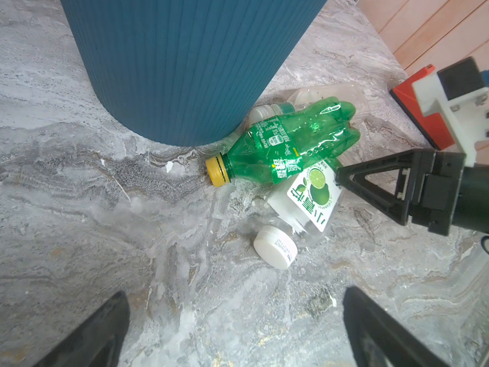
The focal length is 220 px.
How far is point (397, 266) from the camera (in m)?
0.30
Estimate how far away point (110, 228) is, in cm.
19.8
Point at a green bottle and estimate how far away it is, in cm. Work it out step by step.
Location: (290, 141)
Opposite edges: (209, 174), (348, 121)
Apparent span = sqrt((348 - 209)**2 + (174 - 121)**2) = 149 px
True span ~ 15.6 cm
Distance = focal length * true span / apparent span = 220 * 15.6 / 149 = 23.0 cm
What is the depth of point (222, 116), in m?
0.22
